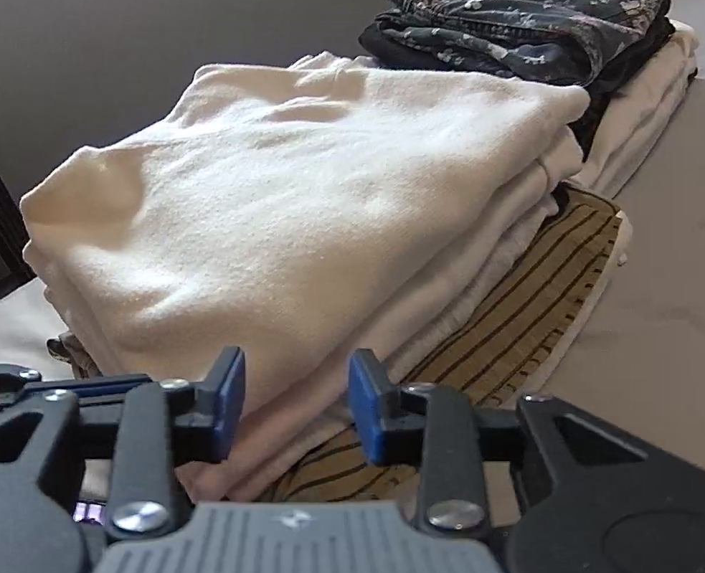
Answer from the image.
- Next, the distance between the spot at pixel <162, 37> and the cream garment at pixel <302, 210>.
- 111.5 cm
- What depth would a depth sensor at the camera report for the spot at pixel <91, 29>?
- 98.7 cm
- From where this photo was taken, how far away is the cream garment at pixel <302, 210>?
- 23.2 cm
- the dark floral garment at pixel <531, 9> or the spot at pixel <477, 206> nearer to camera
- the spot at pixel <477, 206>
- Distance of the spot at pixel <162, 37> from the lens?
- 110.6 cm
